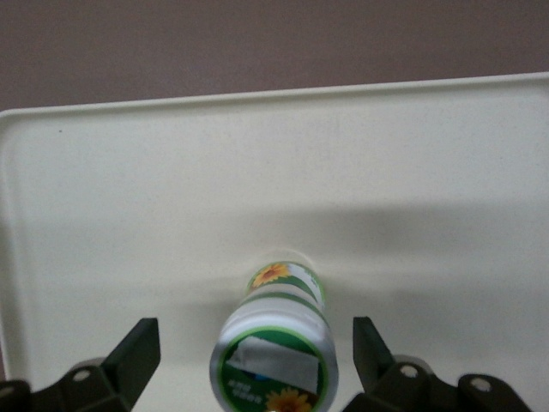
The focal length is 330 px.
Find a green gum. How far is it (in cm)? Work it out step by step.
Position in the image: (276, 342)
Edge pixels: (219, 336), (331, 336)
Apparent size = 331 - 219 = 112 px
Actual size ~ 4.6 cm
Distance = focal length * actual size / apparent size = 330 * 4.6 / 112 = 13.6 cm
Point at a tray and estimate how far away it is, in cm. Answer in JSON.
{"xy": [129, 197], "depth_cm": 21.8}
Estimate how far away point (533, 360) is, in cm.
21.1
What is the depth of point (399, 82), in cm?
19.8
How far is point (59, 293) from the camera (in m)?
0.229
